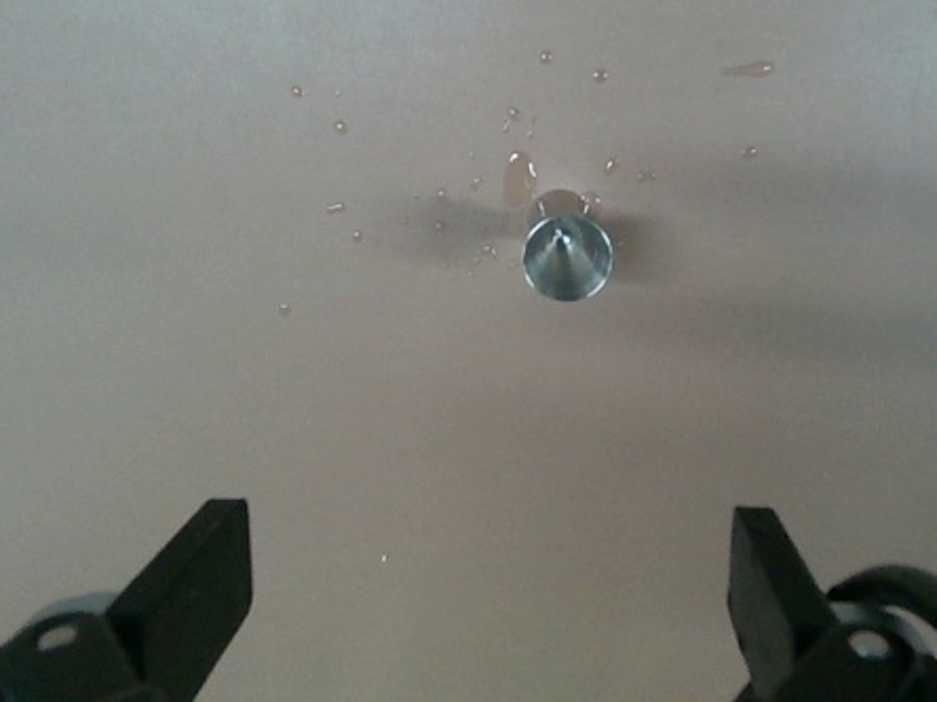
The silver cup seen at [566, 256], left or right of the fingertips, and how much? Right: 2.3 centimetres.
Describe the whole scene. A small, shiny round metal object sits on a plain beige-grey surface, with drops of clear liquid scattered around it. The two dark fingers of a gripper reach in from the lower left and lower right corners. Soft shadows fall on the surface to either side of the metal object.
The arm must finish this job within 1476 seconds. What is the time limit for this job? 1476 seconds
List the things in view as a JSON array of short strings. ["shiny round metal object", "drops of clear liquid", "plain beige-grey surface", "two dark gripper fingers"]
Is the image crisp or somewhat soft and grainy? Somewhat soft and grainy
